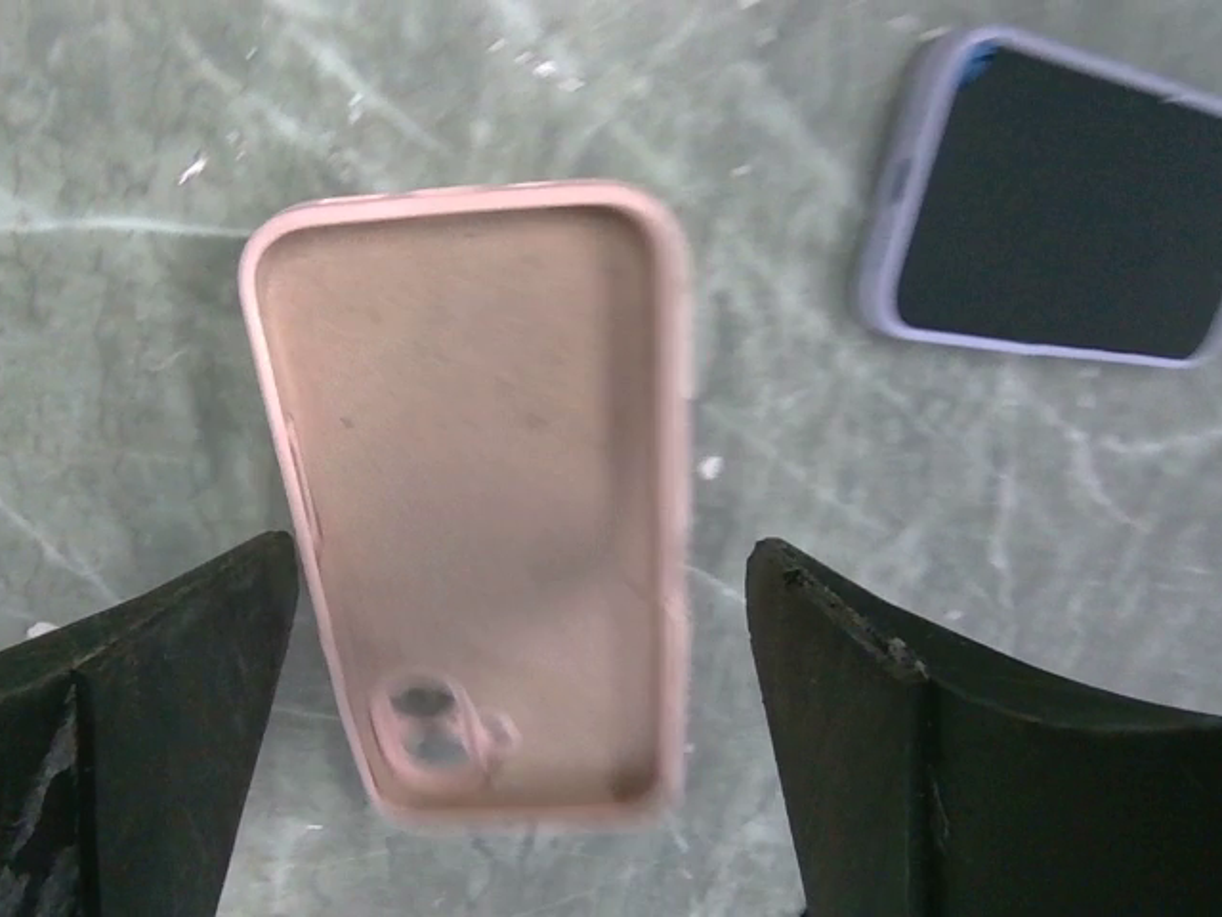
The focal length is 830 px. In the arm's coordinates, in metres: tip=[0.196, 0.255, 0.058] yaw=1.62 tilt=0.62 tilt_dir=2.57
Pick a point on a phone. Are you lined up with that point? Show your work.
Phone: pixel (1081, 186)
Where the gripper would land if lowered straight down: (446, 461)
Offset right in the picture: about 0.177 m
Offset up in the picture: about 0.058 m
Picture right, in the arm's axes = (cos(yaw), sin(yaw)) = (cos(1.62), sin(1.62)) = (-0.049, 0.999)
Picture up, in the arm's axes = (-sin(yaw), cos(yaw)) = (-0.999, -0.049)
Move = offset right * picture right + offset up * picture up = 0.177 * (-0.049, 0.999) + 0.058 * (-0.999, -0.049) = (-0.067, 0.174) m
Target = tip + move = (0.196, 0.255) + (-0.067, 0.174) = (0.129, 0.429) m
Distance to move = sqrt((-0.067)^2 + 0.174^2) = 0.186 m
Lined up (within 0.02 m)? 0.186 >= 0.02, so no
